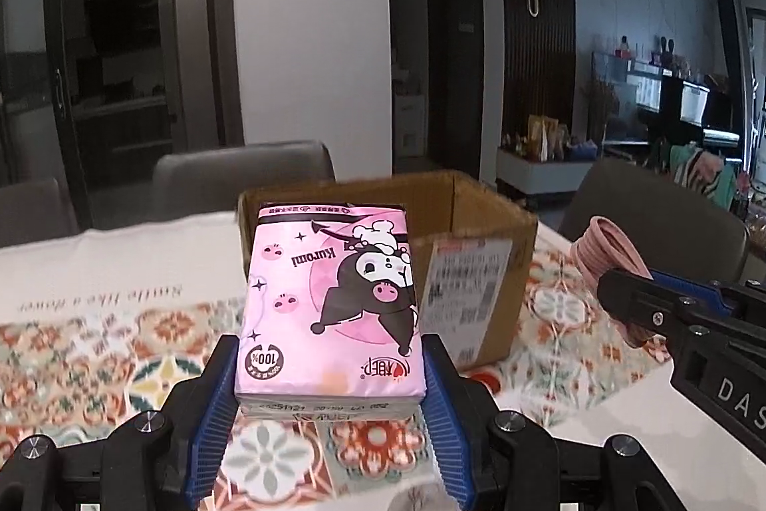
[request] Measured from the cardboard box at (467, 233), is the pink tissue pack at (331, 344) up or down in the camera frame?
(1) up
(2) down
[reply] (2)
[request] Seen from the wrist camera, is moving the pink tissue pack at (331, 344) toward the cardboard box at (467, 233) a move to the right or to the left?
(1) left
(2) right
[reply] (2)
[request] For grasp planning: is the width of the pink tissue pack at (331, 344) more than 10 centimeters?
(1) No
(2) Yes
[reply] (1)
